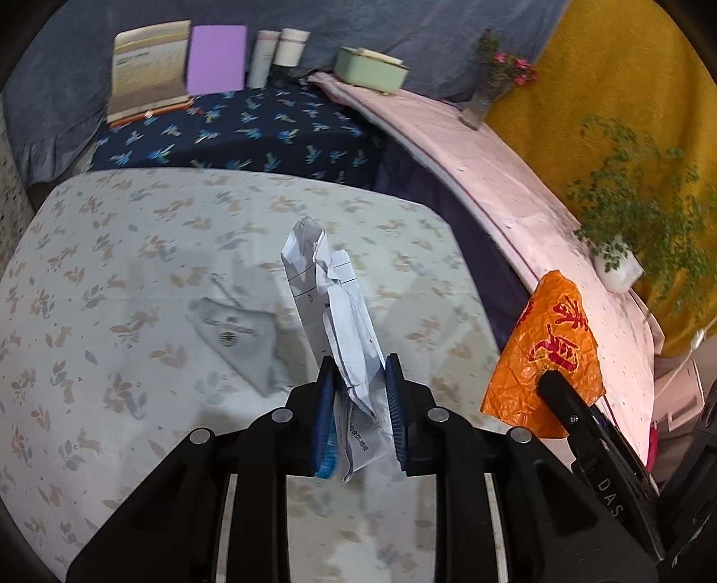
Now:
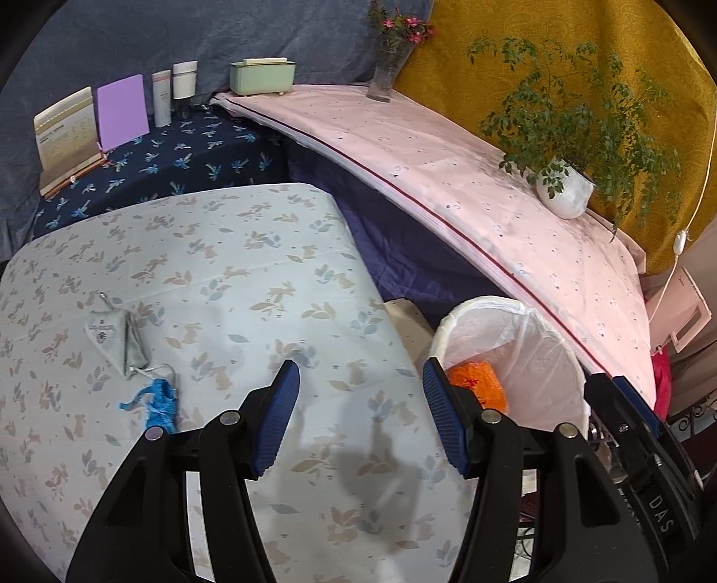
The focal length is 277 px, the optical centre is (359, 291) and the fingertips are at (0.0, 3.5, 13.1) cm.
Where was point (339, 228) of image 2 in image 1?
[465, 268]
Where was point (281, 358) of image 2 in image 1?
[434, 390]
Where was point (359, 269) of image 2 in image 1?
[483, 314]
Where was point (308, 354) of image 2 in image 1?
[453, 389]
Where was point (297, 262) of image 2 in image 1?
[440, 296]
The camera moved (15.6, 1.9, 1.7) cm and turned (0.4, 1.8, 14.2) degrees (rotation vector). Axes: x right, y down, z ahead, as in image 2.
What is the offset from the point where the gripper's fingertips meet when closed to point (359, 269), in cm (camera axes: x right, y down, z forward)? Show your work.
Match in image 1: (483, 314)
Lens distortion: too large to triangulate
Depth ≈ 32.4 cm
Right of the camera = (x − centre x) × depth / focal length = (359 − 359) × 32.4 / 277 = 0.0 cm
Down from the camera = (y − centre y) × depth / focal length = (269 − 291) × 32.4 / 277 = -2.6 cm
From the fingertips = (right, down, depth) − fingertips = (0.0, -2.6, 32.4) − (0.0, 3.5, 13.1) = (0.0, -6.1, 19.3) cm
Between the fingers? no
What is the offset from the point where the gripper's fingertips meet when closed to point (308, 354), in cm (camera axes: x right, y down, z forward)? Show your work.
Match in image 1: (453, 389)
Lens distortion: too large to triangulate
Depth ≈ 24.2 cm
Right of the camera ≈ -4.6 cm
Down from the camera ≈ 5.7 cm
From the fingertips = (right, down, depth) − fingertips = (-4.6, 5.7, 24.2) − (0.0, 3.5, 13.1) = (-4.6, 2.2, 11.1) cm
Between the fingers? no
